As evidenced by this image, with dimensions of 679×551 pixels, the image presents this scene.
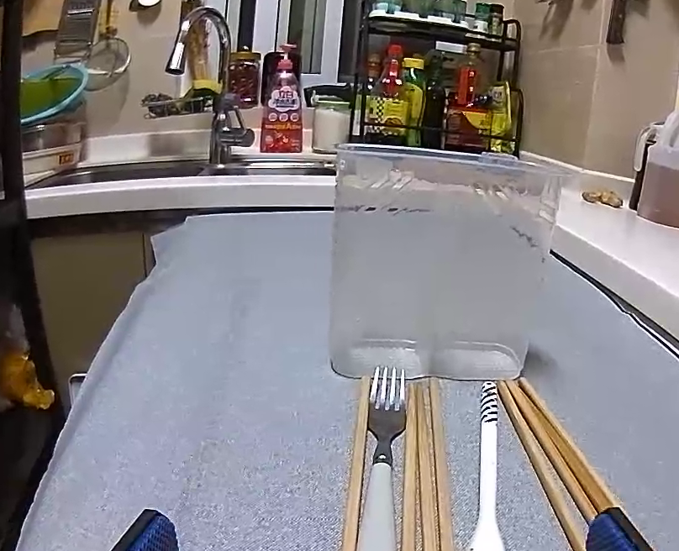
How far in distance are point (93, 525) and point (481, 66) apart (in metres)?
1.340

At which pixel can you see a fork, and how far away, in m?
(382,493), 0.229 m

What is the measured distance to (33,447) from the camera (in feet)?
2.396

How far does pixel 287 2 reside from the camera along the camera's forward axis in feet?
4.360

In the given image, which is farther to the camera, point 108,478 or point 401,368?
point 401,368

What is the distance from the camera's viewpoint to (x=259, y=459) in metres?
0.263

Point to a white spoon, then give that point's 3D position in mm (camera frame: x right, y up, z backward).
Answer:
(486,510), at (69, -110, -218)

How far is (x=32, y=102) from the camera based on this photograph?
1005 millimetres

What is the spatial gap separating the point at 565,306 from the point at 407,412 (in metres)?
0.266

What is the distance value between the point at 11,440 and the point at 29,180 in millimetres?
600

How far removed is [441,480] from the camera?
248 millimetres

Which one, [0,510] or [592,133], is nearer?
[0,510]

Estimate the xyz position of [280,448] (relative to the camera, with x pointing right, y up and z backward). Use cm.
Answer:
(-3.4, -9.5, -27.4)

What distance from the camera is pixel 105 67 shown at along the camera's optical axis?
1.219 metres

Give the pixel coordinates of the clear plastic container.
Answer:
(441, 270)

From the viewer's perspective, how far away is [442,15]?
3.794ft

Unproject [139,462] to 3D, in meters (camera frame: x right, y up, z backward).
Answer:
(-0.112, -0.098, -0.254)

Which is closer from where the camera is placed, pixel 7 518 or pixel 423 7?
pixel 7 518

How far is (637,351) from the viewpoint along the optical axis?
40.2 centimetres

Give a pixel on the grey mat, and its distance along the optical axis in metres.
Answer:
(217,459), 0.260 metres

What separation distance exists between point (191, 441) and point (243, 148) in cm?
111.1
